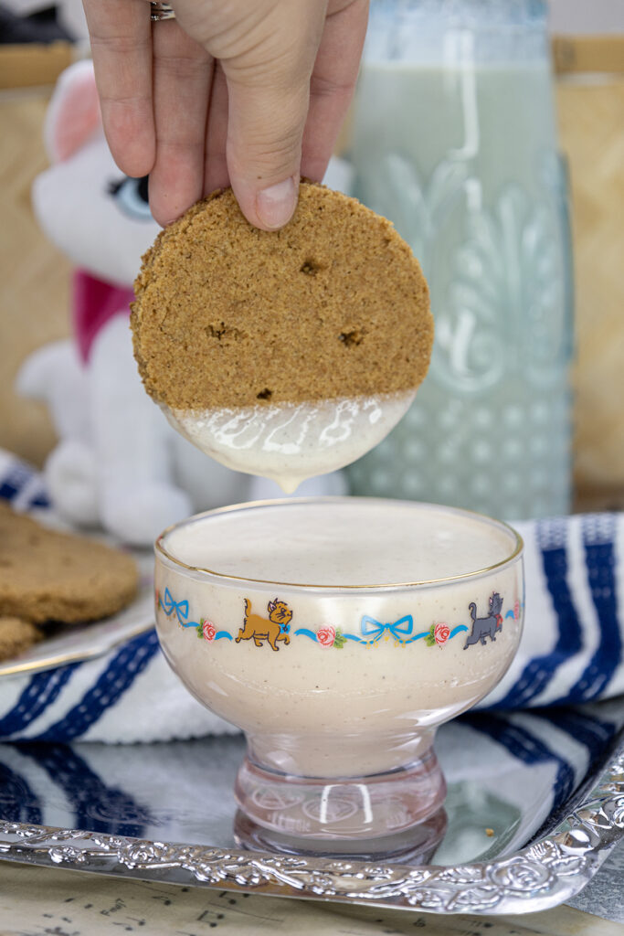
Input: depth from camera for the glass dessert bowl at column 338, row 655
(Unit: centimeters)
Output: 44.4 centimeters
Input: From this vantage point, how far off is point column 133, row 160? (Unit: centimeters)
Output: 50.7 centimeters
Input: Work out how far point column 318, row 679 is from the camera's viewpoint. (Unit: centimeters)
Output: 44.6 centimeters
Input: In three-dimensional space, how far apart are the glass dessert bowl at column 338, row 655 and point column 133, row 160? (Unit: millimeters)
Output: 166 millimeters
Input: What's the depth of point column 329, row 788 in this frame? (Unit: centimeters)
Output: 47.0 centimeters
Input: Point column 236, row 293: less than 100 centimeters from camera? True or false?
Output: true
